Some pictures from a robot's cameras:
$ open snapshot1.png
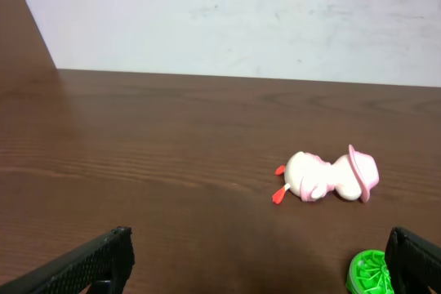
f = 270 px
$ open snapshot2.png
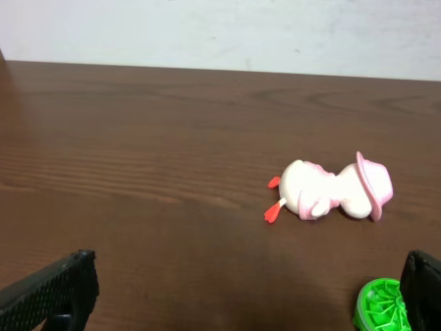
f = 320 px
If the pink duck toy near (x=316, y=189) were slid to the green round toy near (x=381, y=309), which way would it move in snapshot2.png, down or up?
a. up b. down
b
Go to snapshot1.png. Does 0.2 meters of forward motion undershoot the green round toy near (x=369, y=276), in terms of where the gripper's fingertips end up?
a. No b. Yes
a
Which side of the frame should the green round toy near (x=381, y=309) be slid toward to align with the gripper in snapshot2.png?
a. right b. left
b
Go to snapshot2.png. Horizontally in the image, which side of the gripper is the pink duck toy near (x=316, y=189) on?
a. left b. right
b
